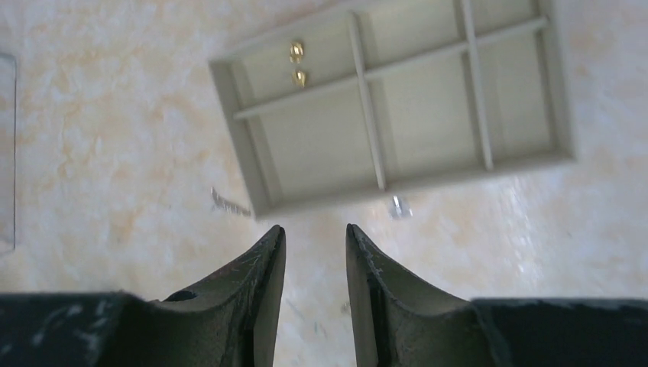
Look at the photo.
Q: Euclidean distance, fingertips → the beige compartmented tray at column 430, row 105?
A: approximately 0.139 m
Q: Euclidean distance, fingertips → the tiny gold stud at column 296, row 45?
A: approximately 0.159 m
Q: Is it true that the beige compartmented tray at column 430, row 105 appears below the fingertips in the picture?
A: no
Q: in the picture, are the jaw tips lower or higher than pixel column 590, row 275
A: higher
